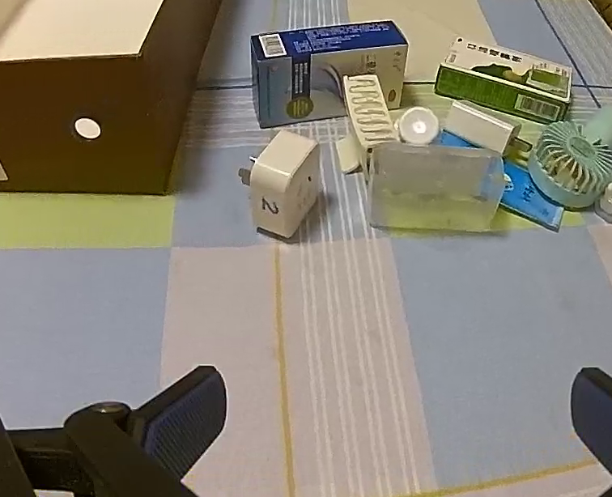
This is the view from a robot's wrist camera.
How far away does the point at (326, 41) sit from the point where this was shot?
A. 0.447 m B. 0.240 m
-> A
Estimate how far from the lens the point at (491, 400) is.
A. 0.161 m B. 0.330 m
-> B
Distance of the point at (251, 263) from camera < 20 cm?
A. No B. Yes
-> A
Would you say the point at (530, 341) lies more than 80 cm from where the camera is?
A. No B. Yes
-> A
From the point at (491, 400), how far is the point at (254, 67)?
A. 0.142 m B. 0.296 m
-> B
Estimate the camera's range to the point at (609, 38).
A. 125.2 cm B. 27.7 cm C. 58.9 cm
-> C
